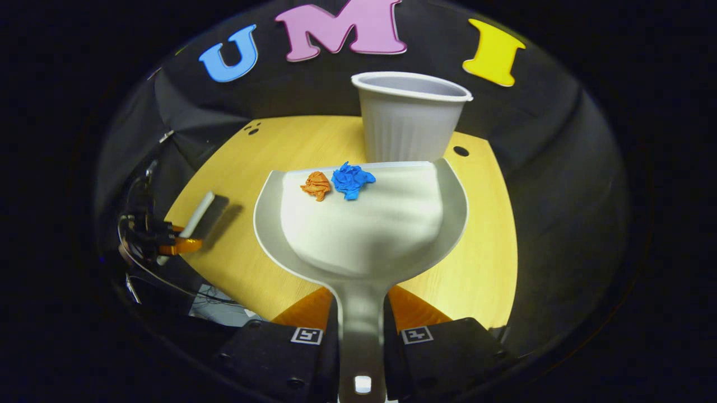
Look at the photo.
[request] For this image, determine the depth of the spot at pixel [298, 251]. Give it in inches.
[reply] approximately 6.0 inches
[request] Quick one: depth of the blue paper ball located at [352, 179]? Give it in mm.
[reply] approximately 179 millimeters
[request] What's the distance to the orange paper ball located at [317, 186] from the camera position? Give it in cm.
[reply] approximately 18.1 centimeters
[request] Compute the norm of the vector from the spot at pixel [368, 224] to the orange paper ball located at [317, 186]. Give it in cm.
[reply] approximately 7.0 centimeters
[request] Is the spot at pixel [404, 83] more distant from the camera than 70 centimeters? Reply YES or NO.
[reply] NO
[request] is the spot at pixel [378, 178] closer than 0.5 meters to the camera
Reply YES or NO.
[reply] YES
